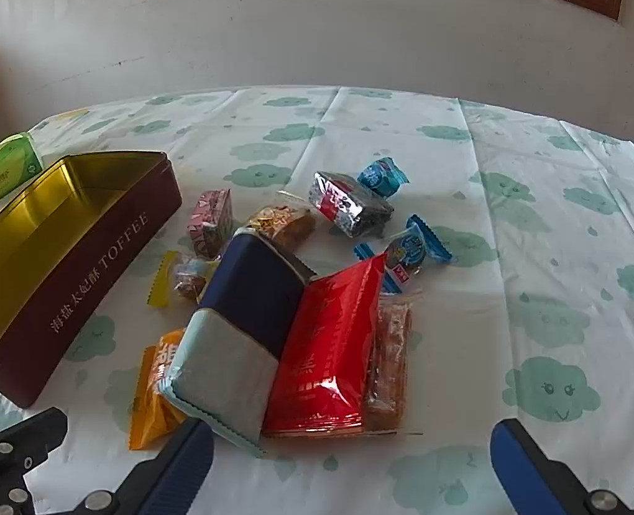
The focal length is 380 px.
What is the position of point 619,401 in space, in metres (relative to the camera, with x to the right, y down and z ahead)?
(0.189, 0.083, 0.170)

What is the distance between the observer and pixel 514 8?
2.815ft

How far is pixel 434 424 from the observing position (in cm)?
17.7

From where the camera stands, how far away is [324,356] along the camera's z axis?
0.578ft

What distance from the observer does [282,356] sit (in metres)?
0.202

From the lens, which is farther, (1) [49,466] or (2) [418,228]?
(2) [418,228]

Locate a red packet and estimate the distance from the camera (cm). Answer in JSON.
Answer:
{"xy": [331, 355], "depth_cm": 17.3}

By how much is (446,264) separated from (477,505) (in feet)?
0.547

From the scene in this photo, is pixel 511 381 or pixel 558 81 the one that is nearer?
pixel 511 381

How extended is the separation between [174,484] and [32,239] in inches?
14.99

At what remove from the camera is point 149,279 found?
27.1 centimetres

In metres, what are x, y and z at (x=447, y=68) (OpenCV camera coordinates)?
(0.390, -0.611, 1.047)

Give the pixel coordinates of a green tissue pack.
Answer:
[3,178]

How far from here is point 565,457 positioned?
15.1 cm

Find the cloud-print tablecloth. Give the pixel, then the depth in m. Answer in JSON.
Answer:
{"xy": [574, 318], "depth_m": 0.220}

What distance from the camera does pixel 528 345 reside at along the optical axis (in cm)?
20.8

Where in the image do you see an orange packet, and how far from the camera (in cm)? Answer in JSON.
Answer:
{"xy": [151, 399], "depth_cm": 17.5}

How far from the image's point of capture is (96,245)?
0.248m

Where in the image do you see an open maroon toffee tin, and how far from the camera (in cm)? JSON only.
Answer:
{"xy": [45, 262], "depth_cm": 30.1}

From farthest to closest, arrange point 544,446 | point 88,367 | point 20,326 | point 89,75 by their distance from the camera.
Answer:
1. point 89,75
2. point 88,367
3. point 20,326
4. point 544,446

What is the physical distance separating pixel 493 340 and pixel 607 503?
166mm

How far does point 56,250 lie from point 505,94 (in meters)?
1.236
